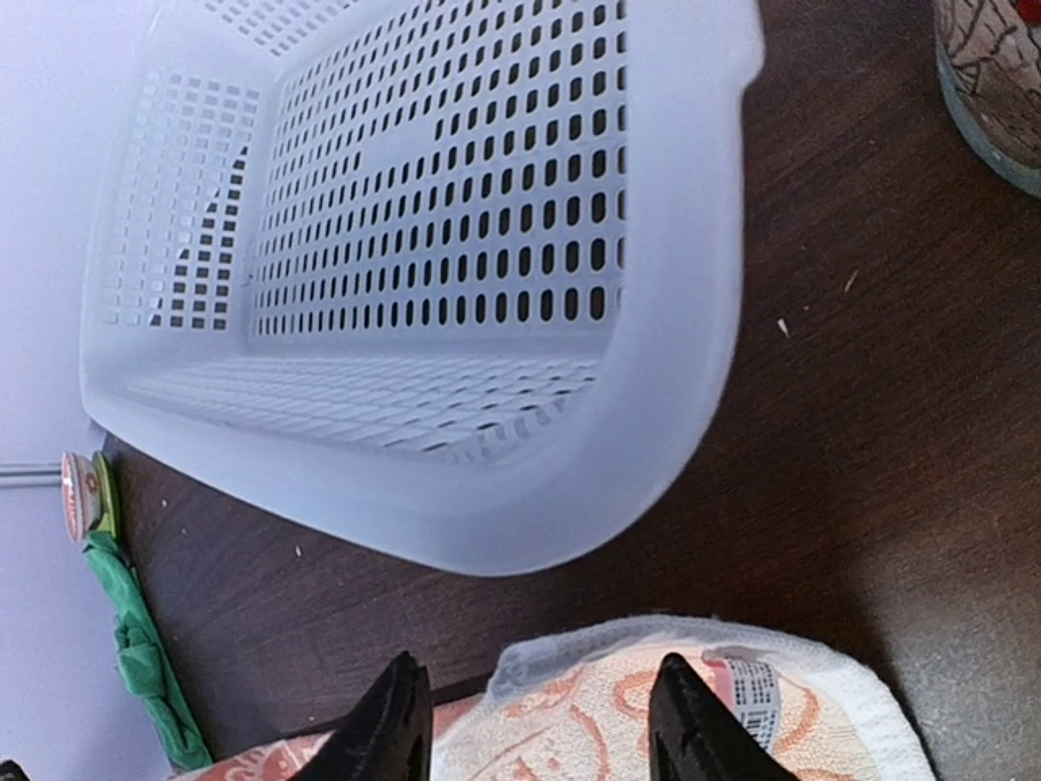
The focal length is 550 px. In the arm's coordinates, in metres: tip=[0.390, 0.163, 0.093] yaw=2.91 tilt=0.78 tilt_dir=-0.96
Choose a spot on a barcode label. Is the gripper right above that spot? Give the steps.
Barcode label: pixel (745, 684)
Spot straight below the gripper: (692, 579)
Error right in the image: about 0.024 m
Error up in the image: about -0.023 m
Image right, in the arm's axes = (cos(yaw), sin(yaw)) = (cos(2.91), sin(2.91)) = (-0.973, 0.230)
Image up, in the arm's axes = (-sin(yaw), cos(yaw)) = (-0.230, -0.973)
Move = error right * image right + error up * image up = 0.024 * (-0.973, 0.230) + (-0.023) * (-0.230, -0.973) = (-0.018, 0.028) m
Target = tip + move = (0.390, 0.163) + (-0.018, 0.028) = (0.372, 0.191) m
Distance to move = sqrt((-0.018)^2 + 0.028^2) = 0.033 m
Lined up (within 0.02 m)? 0.033 >= 0.02, so no
